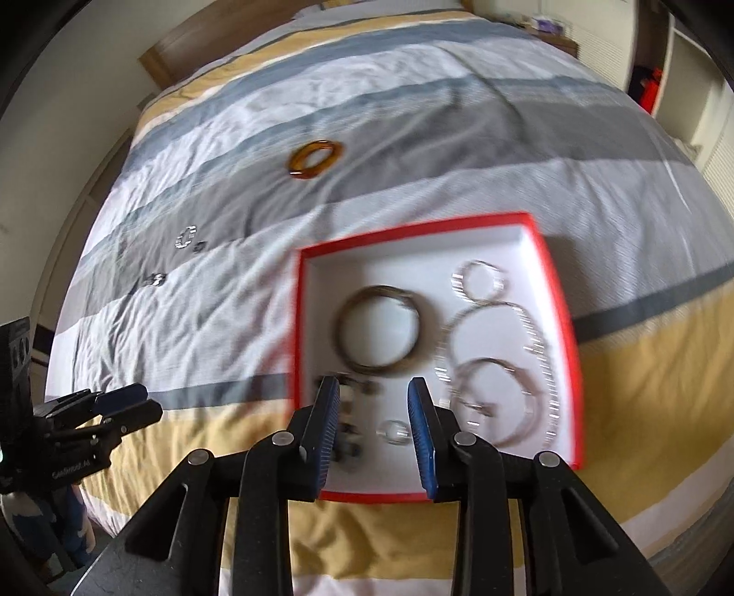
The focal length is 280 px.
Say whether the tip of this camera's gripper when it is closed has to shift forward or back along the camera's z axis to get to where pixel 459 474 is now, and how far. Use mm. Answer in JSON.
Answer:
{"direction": "back", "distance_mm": 62}

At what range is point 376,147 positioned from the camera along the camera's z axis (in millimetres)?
318

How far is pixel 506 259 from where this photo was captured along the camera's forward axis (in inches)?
9.00

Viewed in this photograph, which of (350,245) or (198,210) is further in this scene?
(198,210)

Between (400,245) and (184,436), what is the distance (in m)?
0.301

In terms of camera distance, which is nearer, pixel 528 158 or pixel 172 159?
pixel 528 158

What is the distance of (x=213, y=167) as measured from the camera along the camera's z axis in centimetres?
42.4

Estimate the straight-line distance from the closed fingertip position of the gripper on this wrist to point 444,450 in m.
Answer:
0.059

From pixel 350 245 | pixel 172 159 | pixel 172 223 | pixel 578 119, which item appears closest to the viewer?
pixel 350 245

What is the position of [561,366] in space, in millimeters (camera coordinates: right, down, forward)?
(141, 41, 175)

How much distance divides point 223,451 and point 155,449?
12.8cm

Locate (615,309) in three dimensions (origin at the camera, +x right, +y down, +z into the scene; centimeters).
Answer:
(21.6, -0.2, 18.4)

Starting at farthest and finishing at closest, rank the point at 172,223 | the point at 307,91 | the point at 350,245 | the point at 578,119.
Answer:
1. the point at 307,91
2. the point at 172,223
3. the point at 578,119
4. the point at 350,245

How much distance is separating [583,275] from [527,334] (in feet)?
0.275

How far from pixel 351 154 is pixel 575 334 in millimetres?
328

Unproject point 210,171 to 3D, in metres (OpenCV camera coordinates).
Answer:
(-0.305, -0.265, 0.419)

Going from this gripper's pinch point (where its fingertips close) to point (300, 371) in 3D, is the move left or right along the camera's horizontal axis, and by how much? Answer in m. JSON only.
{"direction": "left", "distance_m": 0.058}

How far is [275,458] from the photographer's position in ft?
0.221

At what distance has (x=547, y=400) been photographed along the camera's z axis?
0.599 feet

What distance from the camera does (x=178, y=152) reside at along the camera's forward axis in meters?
0.544

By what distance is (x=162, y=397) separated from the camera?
0.263 m

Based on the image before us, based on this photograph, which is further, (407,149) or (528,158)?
(407,149)

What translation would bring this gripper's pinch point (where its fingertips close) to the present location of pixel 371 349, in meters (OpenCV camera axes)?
(-0.002, -0.006, 0.103)

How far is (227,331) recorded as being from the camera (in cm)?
27.1

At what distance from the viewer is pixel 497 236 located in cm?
22.7

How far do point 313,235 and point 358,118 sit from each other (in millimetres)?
228

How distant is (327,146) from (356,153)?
0.192 ft
